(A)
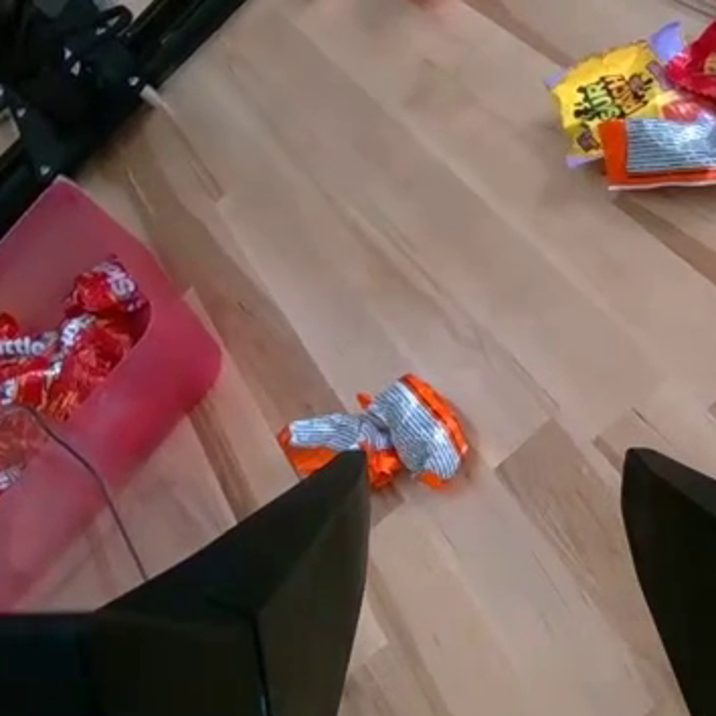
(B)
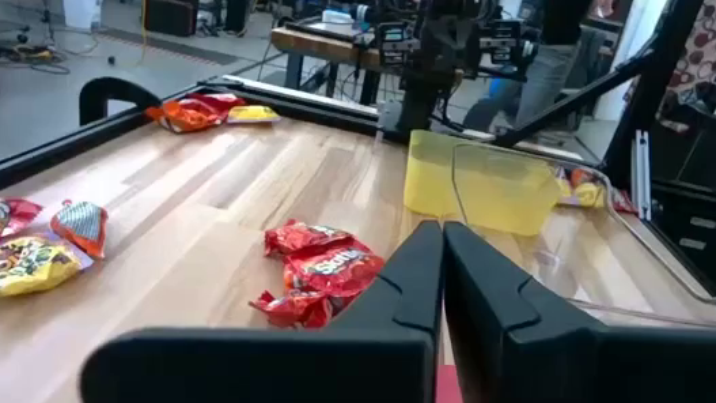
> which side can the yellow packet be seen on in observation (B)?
Left
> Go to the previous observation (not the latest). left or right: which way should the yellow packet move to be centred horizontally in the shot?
Left
